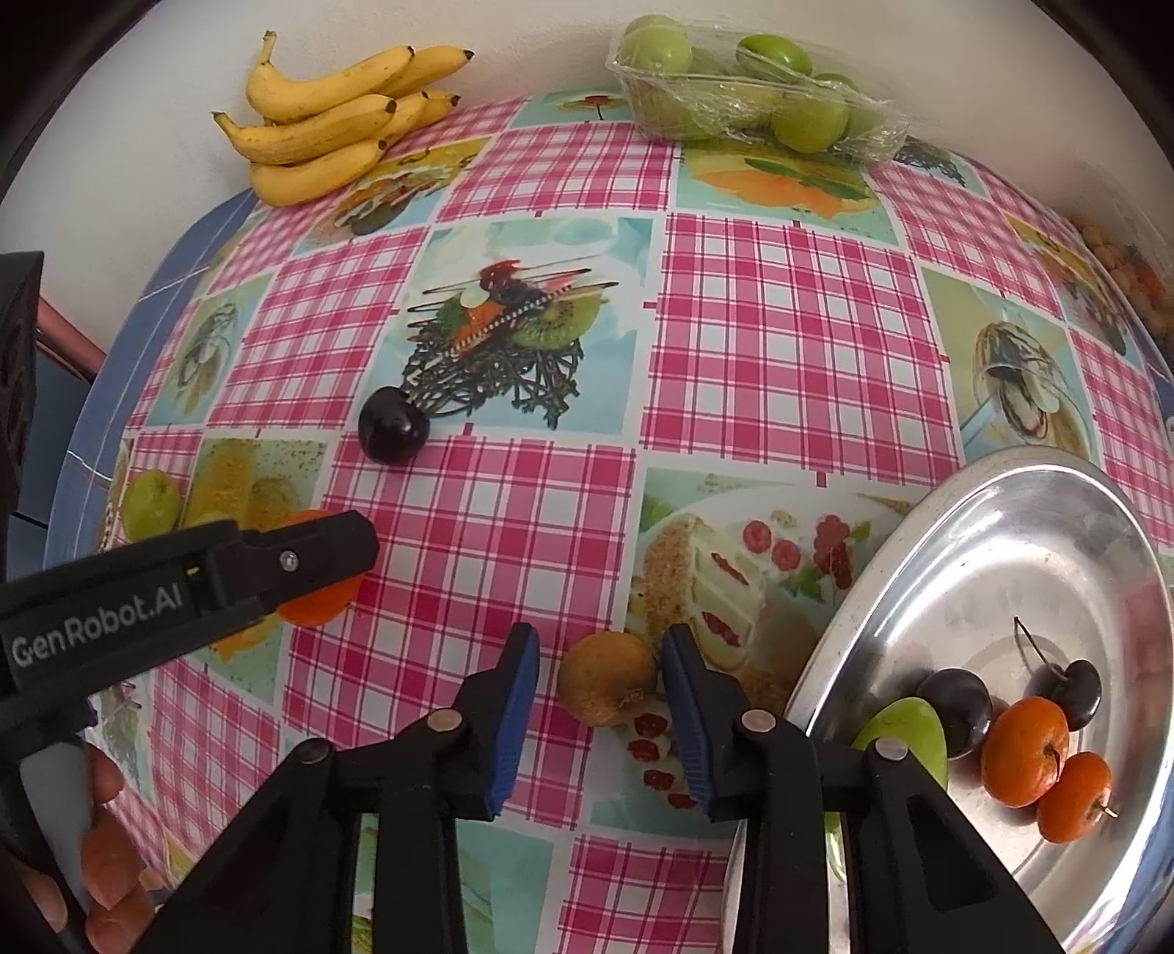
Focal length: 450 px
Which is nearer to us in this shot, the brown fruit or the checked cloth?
The brown fruit

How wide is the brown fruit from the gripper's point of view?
1.0 in

